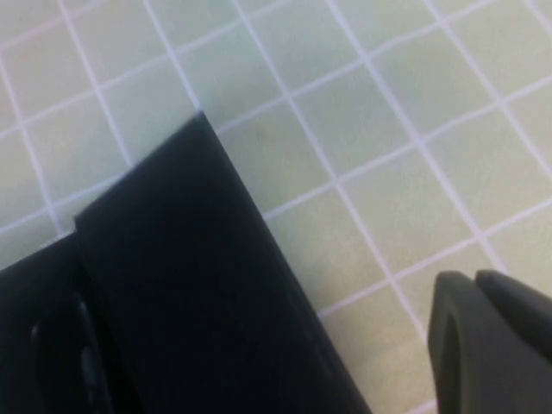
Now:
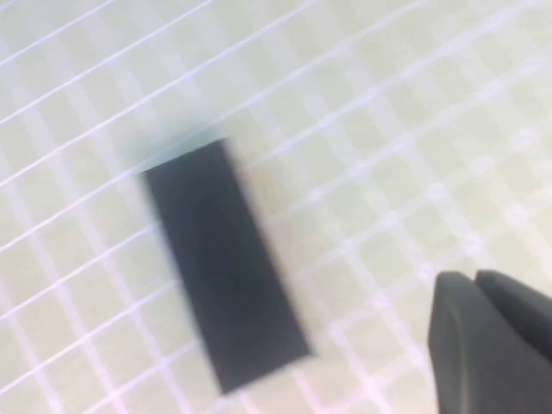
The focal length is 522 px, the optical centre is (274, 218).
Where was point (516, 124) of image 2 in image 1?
out of view
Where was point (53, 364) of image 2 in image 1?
out of view
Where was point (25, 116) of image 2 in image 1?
out of view
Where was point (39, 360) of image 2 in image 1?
out of view
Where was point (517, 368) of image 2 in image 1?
on the gripper
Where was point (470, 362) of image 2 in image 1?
on the gripper
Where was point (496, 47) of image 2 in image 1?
out of view
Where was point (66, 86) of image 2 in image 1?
out of view
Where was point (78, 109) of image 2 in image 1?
out of view
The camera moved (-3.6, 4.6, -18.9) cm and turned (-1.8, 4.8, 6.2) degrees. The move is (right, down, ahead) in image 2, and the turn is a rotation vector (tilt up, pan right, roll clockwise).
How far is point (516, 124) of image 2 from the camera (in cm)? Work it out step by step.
In image 1: out of view, so can't triangulate
Depth by eye: about 43.5 cm
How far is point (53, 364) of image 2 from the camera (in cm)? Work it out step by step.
In image 1: out of view, so can't triangulate
Depth by eye: about 40.8 cm
